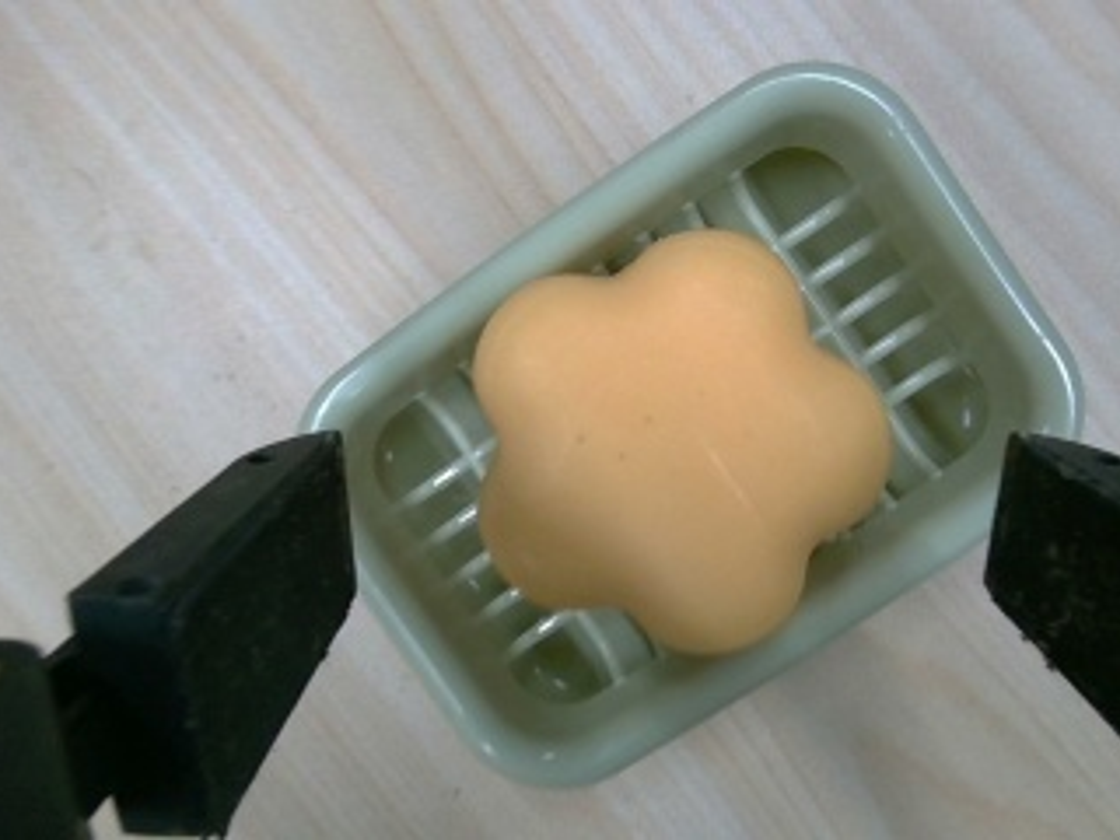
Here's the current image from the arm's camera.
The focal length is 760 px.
1. how wide the pale green gridded soap dish seen at 803,166 is? A rough figure will do. Reply in plain English.
I'd say 0.09 m.
2. How far does the pale green gridded soap dish seen at 803,166 extend at its longest? A rough figure will do. Reply in plain English.
About 0.12 m.
3. Confirm or deny: the orange flower-shaped soap seen at 691,460 is wider than 0.05 m. (yes/no)
yes
